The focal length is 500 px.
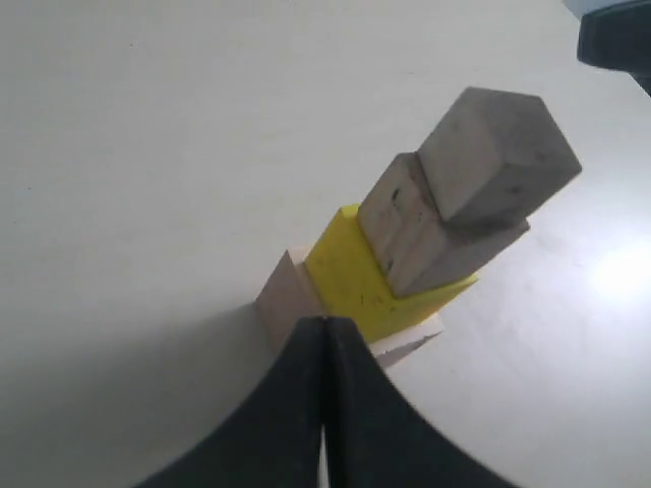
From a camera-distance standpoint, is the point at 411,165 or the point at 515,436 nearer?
the point at 411,165

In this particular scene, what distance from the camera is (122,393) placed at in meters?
0.301

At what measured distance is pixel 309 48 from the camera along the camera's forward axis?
21.74 inches

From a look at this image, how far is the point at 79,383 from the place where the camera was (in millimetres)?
296

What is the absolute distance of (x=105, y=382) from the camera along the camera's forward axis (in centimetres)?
30.1

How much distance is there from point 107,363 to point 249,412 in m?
0.267

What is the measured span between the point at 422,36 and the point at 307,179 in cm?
32.3

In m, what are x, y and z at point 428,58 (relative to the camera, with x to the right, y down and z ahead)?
(0.132, -0.204, 0.630)

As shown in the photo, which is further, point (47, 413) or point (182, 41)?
point (182, 41)

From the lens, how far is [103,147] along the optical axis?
1.273 ft

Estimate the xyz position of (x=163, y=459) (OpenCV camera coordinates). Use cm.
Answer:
(-9.2, 13.7, 29.1)

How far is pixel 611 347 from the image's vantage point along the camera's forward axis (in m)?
0.475

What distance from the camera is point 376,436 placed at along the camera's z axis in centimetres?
7.0

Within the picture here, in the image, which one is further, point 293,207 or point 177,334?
point 293,207

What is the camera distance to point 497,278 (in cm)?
46.9

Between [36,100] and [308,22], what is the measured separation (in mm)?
308

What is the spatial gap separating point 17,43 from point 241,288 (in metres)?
0.276

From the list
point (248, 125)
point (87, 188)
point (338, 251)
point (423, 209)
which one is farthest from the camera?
point (248, 125)

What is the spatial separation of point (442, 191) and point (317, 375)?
0.436ft

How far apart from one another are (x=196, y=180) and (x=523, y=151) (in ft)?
0.923

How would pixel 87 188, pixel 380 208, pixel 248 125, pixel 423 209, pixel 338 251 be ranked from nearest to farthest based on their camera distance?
1. pixel 423 209
2. pixel 380 208
3. pixel 338 251
4. pixel 87 188
5. pixel 248 125

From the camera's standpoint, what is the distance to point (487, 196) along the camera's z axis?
192 mm

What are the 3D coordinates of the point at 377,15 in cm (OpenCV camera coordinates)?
(6.9, -26.1, 64.0)
